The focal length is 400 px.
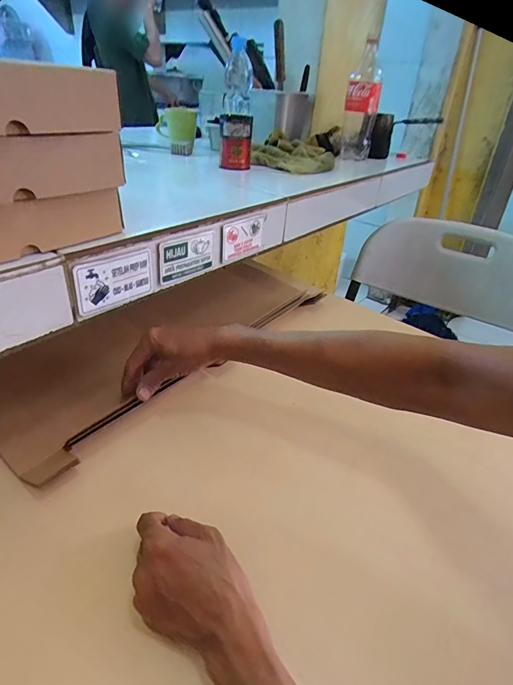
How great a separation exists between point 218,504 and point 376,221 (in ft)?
6.257

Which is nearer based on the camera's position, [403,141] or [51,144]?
[51,144]

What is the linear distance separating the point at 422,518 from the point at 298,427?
17.8 centimetres

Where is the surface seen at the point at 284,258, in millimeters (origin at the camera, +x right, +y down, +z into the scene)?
(84, -252, 1204)

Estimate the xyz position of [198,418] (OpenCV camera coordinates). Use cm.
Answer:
(-7.8, 10.2, 53.5)

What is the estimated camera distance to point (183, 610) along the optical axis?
0.314 meters

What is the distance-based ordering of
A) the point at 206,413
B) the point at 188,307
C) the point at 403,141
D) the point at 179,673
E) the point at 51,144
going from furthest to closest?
1. the point at 403,141
2. the point at 188,307
3. the point at 206,413
4. the point at 51,144
5. the point at 179,673

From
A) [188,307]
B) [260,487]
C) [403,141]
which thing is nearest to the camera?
[260,487]

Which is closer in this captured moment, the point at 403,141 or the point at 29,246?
the point at 29,246

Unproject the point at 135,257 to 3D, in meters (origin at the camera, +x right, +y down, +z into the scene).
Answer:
(-0.140, -0.098, 0.463)

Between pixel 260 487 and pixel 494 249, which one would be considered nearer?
pixel 260 487

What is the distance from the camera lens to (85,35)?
191.7 cm

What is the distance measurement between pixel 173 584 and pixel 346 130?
1.042 m

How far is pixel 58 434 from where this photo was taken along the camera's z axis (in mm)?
491

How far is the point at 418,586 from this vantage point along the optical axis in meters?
0.414

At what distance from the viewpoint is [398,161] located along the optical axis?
113.4 centimetres

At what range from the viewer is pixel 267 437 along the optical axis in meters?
0.527

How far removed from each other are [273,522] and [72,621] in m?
0.211

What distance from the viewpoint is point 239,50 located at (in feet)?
2.768

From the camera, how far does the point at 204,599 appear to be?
0.315 m

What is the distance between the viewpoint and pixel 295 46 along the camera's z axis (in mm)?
912

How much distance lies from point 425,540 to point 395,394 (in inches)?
6.73

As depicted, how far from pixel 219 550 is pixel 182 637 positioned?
0.066 meters
